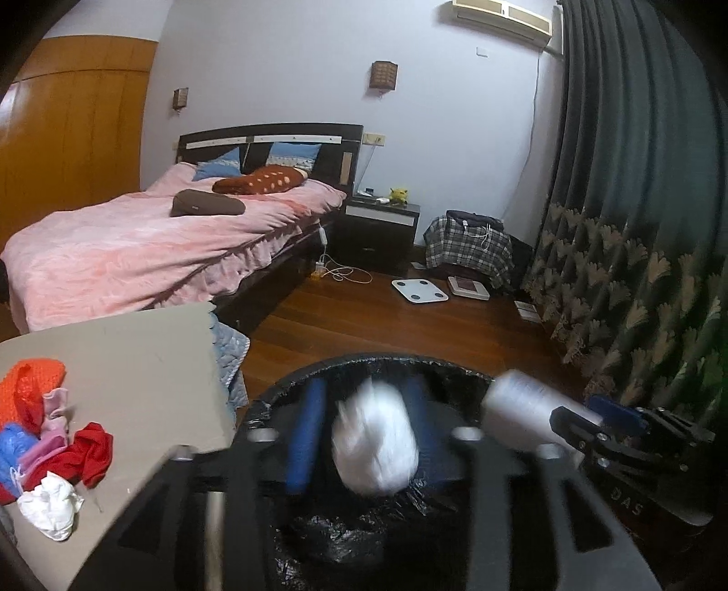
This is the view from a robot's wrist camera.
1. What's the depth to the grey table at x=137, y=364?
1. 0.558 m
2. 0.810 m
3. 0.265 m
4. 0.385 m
3
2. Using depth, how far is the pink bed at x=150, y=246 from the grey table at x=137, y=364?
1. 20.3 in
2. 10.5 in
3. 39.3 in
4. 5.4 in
1
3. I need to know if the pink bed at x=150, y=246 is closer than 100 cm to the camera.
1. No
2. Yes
2
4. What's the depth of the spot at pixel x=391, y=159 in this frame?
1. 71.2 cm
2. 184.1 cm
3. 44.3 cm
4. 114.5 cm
2
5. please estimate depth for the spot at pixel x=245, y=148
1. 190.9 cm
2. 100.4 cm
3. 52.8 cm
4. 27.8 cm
1
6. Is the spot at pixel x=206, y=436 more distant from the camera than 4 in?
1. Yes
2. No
1
